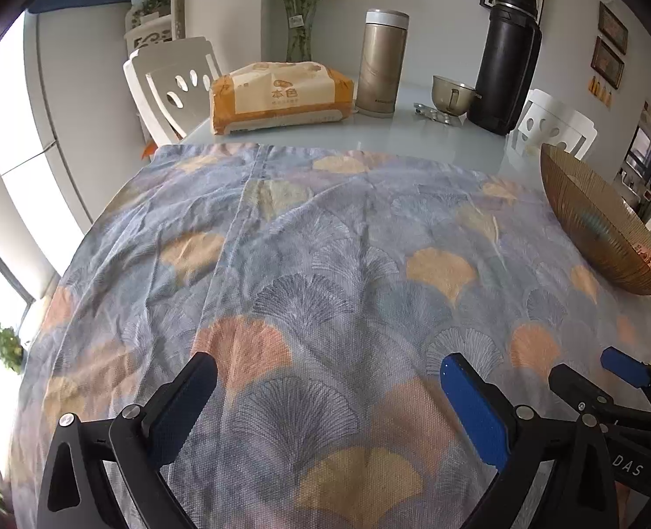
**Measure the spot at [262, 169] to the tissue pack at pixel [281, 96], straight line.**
Around 13.9 cm.

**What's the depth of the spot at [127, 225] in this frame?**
18.8 cm.

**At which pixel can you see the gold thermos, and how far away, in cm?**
[382, 64], 33.5 cm

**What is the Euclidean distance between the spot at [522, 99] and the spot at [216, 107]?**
roughly 59.3 cm

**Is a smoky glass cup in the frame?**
no

